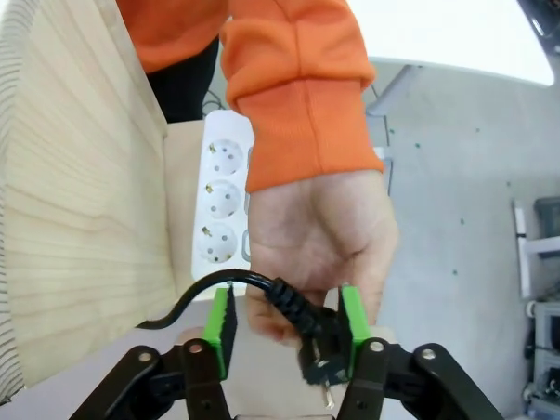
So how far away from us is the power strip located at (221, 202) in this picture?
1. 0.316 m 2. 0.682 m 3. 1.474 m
1
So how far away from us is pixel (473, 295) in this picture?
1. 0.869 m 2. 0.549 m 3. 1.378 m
3
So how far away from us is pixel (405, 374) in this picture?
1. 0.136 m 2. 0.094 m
2
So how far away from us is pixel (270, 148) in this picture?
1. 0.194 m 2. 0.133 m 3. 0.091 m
1
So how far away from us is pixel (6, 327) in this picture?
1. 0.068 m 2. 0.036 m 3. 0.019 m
1
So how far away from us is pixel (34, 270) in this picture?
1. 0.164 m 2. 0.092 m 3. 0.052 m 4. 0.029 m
2
